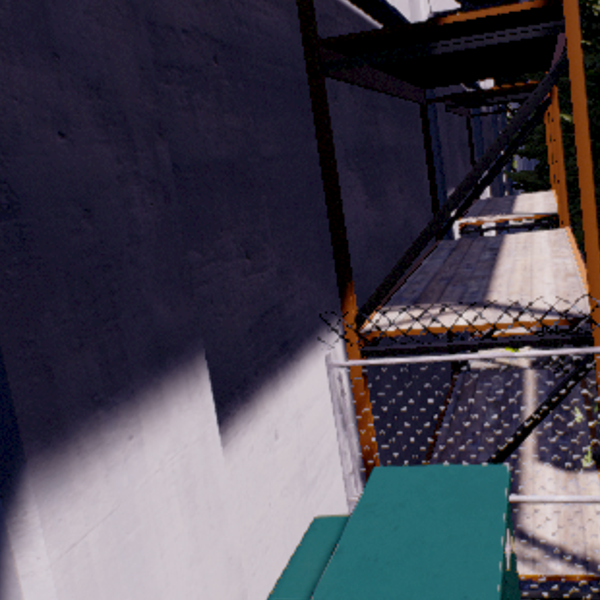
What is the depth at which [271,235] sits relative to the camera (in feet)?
12.3

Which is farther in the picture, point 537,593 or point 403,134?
point 403,134

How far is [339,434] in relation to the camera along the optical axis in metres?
4.57

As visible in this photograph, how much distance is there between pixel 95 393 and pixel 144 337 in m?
0.28

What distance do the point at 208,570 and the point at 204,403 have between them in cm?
62

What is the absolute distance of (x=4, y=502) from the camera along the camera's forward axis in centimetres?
181

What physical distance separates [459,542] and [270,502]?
3.40 feet

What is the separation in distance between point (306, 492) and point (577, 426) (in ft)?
13.9

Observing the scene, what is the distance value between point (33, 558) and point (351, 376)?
3.16 meters

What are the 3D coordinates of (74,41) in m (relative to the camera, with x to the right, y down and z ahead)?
(-0.69, -0.82, 2.01)

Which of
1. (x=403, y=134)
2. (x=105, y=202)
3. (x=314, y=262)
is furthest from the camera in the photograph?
(x=403, y=134)

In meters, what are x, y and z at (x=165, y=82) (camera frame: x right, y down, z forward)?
(-0.58, -0.99, 2.83)

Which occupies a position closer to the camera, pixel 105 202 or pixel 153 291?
pixel 105 202

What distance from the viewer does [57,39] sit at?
1946mm

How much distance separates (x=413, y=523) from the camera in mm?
3443

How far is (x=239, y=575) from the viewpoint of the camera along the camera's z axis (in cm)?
279

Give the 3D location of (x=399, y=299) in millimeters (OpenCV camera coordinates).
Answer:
(950, -32, 5659)

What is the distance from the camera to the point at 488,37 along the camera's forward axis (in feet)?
12.6

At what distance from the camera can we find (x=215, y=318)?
3.13 meters

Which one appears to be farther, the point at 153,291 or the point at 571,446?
the point at 571,446

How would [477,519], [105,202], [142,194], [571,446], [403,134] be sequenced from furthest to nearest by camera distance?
1. [403,134]
2. [571,446]
3. [477,519]
4. [142,194]
5. [105,202]

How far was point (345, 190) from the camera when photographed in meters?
5.13

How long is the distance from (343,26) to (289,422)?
3578 millimetres
